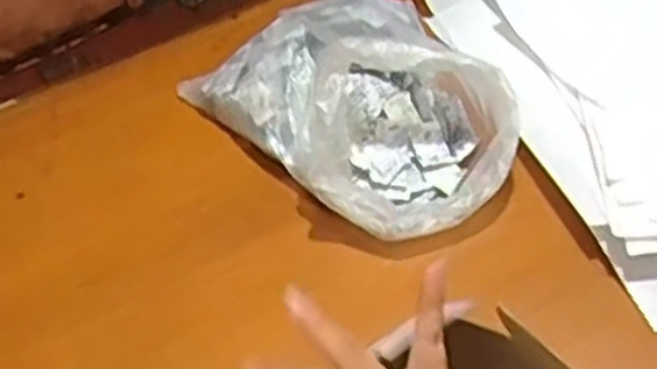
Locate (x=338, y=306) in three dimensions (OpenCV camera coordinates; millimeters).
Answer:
(7, 89, 633)

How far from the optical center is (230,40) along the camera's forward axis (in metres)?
0.829

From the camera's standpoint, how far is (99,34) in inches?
36.86

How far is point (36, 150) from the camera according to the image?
0.759m

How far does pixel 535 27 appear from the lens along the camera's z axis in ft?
2.463

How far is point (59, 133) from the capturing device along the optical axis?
0.770m

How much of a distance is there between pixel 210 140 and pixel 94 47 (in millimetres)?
248

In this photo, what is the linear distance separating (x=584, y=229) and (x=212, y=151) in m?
0.309

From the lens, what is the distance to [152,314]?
2.156 ft

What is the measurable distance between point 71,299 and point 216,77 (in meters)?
0.221

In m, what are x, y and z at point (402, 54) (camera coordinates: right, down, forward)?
(0.053, -0.093, 0.627)

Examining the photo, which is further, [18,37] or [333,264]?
[18,37]

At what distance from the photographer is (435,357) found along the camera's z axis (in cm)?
39.5

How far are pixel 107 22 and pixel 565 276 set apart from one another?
571 millimetres

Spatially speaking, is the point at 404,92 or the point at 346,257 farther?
the point at 404,92

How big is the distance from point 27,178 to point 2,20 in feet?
0.569

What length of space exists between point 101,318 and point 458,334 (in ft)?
0.996

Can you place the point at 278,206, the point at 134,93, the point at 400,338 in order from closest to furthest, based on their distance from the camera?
1. the point at 400,338
2. the point at 278,206
3. the point at 134,93

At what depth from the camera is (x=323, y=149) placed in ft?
2.090

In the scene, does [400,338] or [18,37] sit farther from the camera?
[18,37]

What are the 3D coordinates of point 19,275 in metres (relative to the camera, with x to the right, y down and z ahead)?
(-0.238, 0.070, 0.677)

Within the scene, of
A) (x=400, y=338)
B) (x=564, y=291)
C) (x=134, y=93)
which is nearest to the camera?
(x=400, y=338)

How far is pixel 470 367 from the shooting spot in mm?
475
